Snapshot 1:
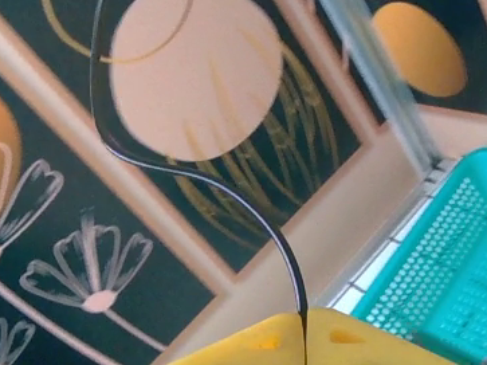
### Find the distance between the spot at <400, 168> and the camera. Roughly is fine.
Approximately 0.95 m

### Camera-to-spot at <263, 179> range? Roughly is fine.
Approximately 0.83 m

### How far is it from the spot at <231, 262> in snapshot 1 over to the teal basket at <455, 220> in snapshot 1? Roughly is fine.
Approximately 0.34 m

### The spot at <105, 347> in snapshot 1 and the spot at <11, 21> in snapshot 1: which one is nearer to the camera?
The spot at <11, 21> in snapshot 1

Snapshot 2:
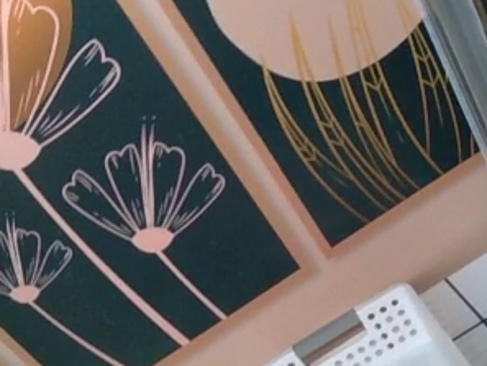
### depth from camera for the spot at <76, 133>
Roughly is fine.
Approximately 0.66 m

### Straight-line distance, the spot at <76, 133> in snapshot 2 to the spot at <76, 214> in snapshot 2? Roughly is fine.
Approximately 0.09 m

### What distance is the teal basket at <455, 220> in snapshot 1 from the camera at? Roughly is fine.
Approximately 0.73 m

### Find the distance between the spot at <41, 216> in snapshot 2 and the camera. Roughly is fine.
Approximately 0.68 m

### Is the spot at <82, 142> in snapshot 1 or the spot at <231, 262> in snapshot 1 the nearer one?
The spot at <82, 142> in snapshot 1

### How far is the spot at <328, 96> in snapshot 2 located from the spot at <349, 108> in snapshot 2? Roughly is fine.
Approximately 0.03 m

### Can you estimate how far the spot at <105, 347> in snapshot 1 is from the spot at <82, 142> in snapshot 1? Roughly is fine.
Approximately 0.29 m

